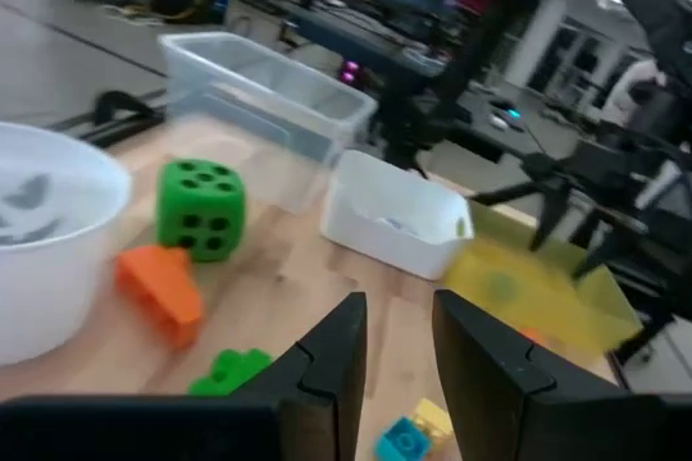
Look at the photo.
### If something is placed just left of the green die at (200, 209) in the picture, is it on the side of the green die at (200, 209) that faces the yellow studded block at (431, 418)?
no

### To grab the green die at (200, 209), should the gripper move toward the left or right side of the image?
left

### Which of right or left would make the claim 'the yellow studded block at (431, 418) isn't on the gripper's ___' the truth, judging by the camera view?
left

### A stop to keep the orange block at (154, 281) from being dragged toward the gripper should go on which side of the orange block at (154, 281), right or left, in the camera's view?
right

